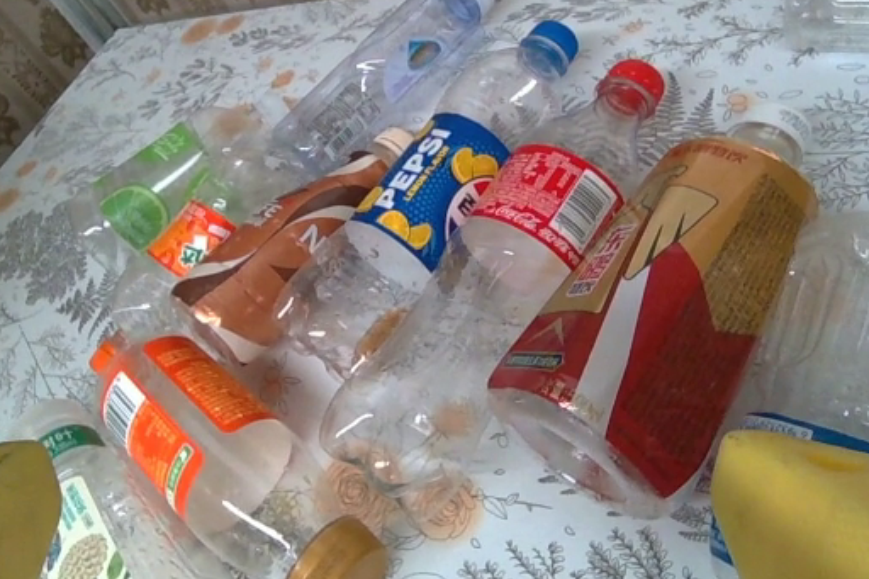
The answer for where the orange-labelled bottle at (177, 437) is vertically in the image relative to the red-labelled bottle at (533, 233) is down.
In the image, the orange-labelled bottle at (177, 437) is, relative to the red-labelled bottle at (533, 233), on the left.
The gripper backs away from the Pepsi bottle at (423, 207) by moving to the left.
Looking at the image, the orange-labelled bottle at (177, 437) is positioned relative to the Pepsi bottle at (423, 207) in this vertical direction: down.
